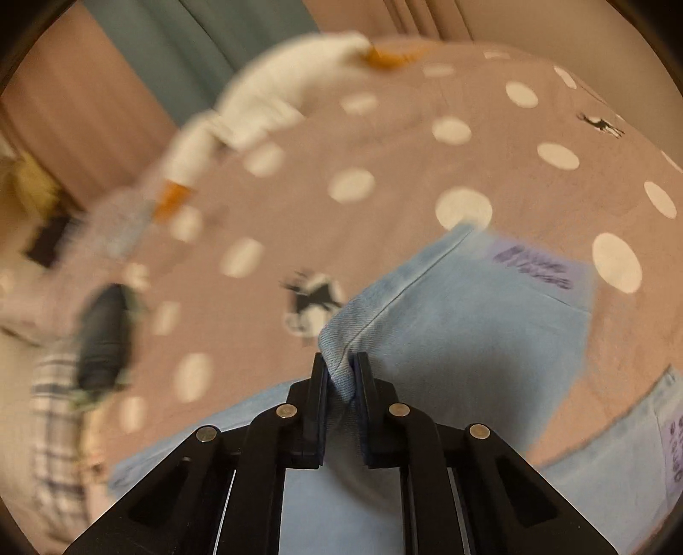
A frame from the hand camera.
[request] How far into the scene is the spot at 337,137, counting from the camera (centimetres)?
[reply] Maybe 42.1 centimetres.
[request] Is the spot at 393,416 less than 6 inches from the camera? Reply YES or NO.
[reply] YES
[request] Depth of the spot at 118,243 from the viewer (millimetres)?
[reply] 675 millimetres, roughly.
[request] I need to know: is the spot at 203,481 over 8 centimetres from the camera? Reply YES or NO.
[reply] NO
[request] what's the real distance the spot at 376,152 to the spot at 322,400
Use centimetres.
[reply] My estimate is 43.3 centimetres.
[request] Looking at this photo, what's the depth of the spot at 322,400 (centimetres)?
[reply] It's 8.7 centimetres away.
